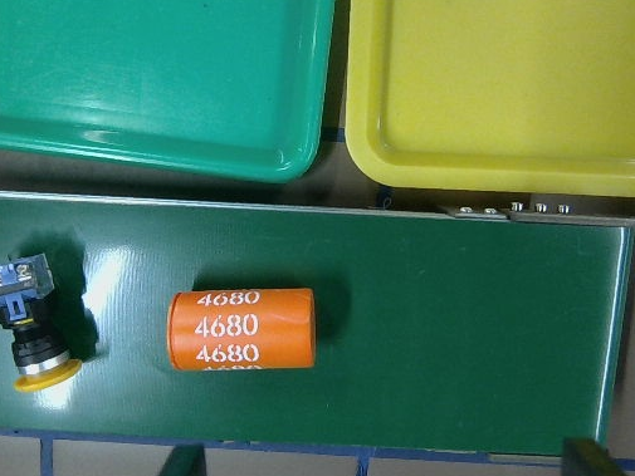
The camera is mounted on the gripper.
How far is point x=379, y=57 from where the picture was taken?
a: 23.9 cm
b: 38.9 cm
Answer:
b
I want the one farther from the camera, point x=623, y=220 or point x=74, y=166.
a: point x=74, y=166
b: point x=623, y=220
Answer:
a
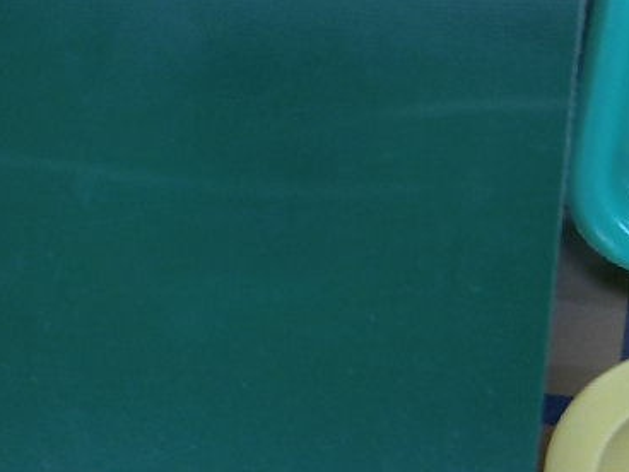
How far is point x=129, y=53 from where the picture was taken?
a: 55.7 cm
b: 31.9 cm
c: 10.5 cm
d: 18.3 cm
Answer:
d
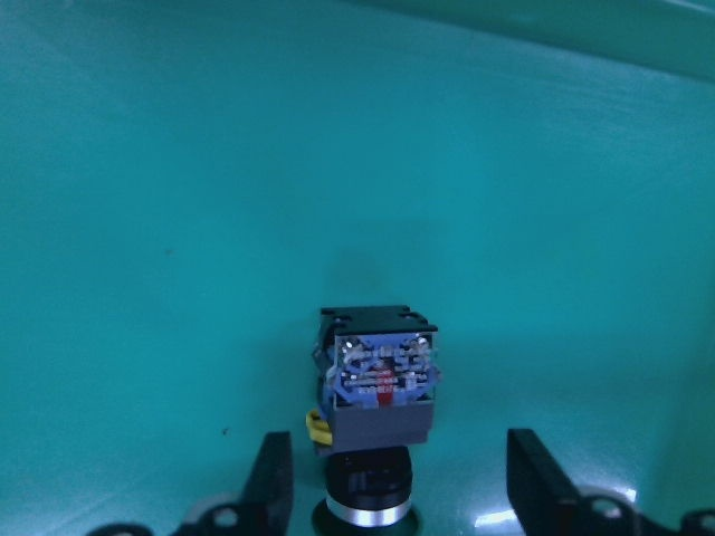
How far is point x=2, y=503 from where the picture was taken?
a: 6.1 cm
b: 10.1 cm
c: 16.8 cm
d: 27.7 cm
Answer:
c
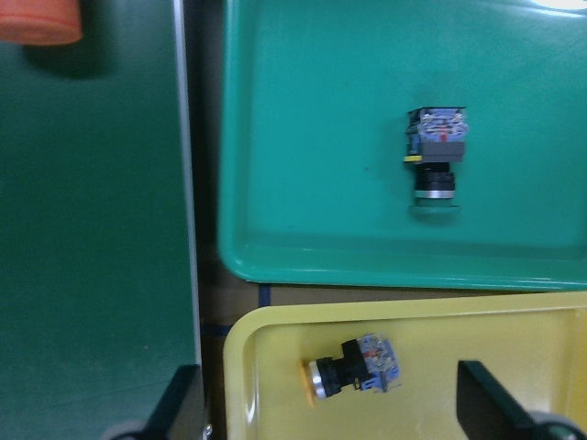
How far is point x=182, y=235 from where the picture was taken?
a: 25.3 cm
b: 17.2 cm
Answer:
a
